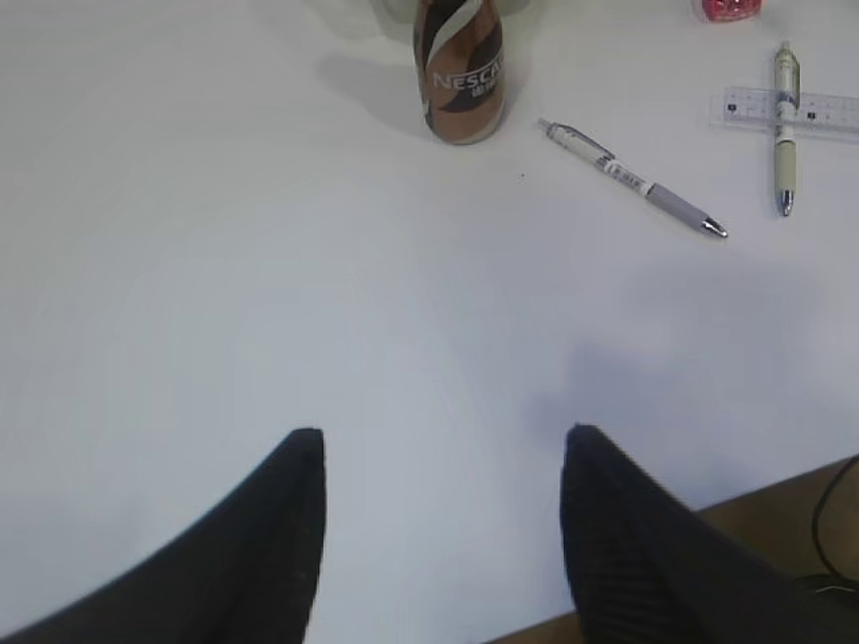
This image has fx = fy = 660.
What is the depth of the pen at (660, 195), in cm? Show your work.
True size ≈ 14.9 cm
Opposite edges: (540, 119), (726, 237)
Size in pixels = sqrt((726 - 540)^2 + (237 - 119)^2) = 220 px
Depth = focal length * true size / size in pixels = 660 * 14.9 / 220 = 44.7 cm
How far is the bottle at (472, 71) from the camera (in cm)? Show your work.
True size ≈ 5.3 cm
Opposite edges: (418, 73), (502, 70)
Size in pixels = sqrt((502 - 418)^2 + (73 - 70)^2) = 84 px
Depth = focal length * true size / size in pixels = 660 * 5.3 / 84 = 41.6 cm
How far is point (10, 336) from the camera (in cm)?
43.7
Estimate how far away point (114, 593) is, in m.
0.070
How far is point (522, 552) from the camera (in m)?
0.343
